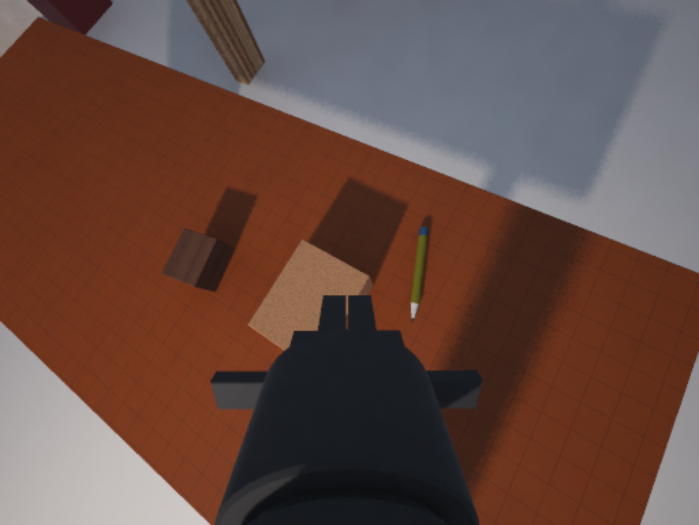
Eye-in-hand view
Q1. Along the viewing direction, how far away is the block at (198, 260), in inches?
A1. about 14.9 in

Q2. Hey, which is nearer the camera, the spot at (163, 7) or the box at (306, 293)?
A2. the box at (306, 293)

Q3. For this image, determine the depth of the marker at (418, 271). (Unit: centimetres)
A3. about 36.3 cm

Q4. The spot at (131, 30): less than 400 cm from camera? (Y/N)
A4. Y

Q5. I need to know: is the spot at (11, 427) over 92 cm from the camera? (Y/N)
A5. Y

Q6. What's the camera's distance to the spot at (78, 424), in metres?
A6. about 1.253 m

